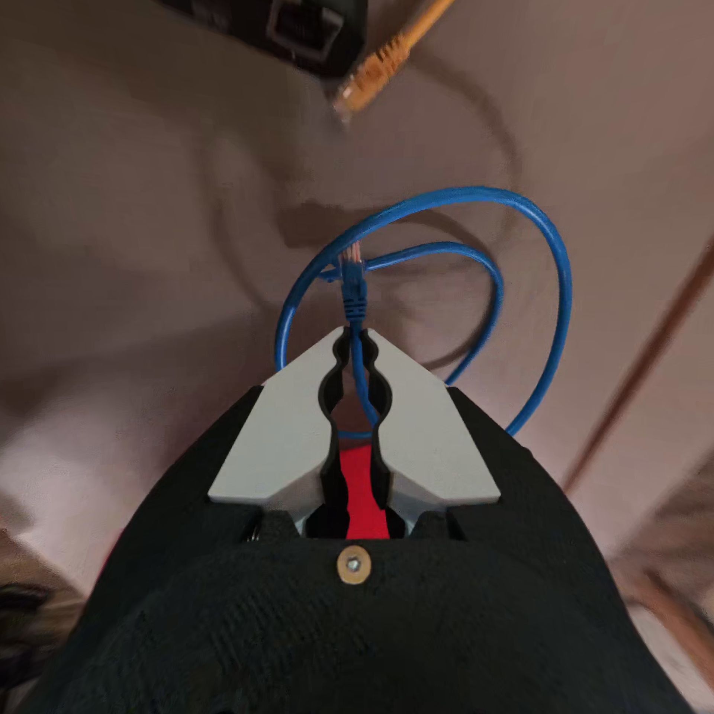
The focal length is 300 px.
For the switch near (305, 31) and the point at (50, 234), which is farther from the camera? Answer: The point at (50, 234) lies farther out.
How far away does the orange plug near (370, 77) sit from the point where this was shot? Answer: Close to 134 millimeters.
How far back from the lens is the point at (213, 4)? Answer: Maybe 70 millimeters.
distance from camera to the point at (396, 41)? Answer: It's roughly 130 millimeters from the lens.
how far between the point at (651, 329) and the orange plug near (370, 77) Answer: Close to 281 millimeters.
Roughly how far is the switch near (305, 31) from the point at (456, 160) in the actual scene? Answer: Roughly 114 millimeters.
Which one is more distant from the lens: the point at (651, 329) or the point at (456, 160)? Answer: The farther one is the point at (651, 329).
